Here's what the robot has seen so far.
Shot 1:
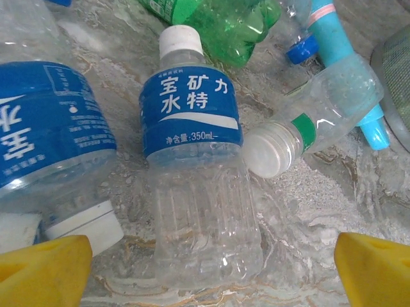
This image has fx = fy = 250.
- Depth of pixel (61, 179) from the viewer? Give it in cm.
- Pixel (61, 179) sits about 10cm away.
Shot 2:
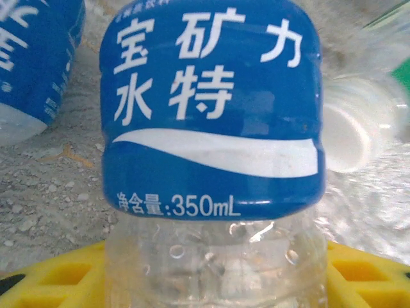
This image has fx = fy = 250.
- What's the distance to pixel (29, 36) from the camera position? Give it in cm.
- I'd say 7cm.
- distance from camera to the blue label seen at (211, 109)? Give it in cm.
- That's 5cm.
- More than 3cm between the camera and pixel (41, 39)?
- Yes.
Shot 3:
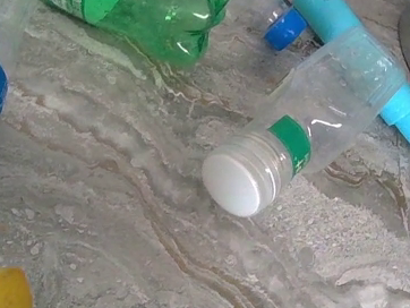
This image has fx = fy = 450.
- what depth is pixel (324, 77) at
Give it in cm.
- About 26cm.
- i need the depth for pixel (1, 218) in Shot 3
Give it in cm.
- The depth is 21cm.
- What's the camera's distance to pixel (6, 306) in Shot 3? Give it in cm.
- Somewhere near 9cm.
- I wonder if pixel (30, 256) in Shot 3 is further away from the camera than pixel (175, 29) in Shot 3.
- No.
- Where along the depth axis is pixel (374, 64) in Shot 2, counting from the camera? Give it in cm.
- About 11cm from the camera.
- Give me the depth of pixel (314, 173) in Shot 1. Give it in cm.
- Roughly 25cm from the viewpoint.
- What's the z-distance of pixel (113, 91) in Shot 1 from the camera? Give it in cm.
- It's about 18cm away.
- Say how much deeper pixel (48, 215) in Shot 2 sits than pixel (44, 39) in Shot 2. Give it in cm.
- Approximately 3cm.
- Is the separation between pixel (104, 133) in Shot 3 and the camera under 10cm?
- No.
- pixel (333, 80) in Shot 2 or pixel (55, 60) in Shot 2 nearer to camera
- pixel (55, 60) in Shot 2
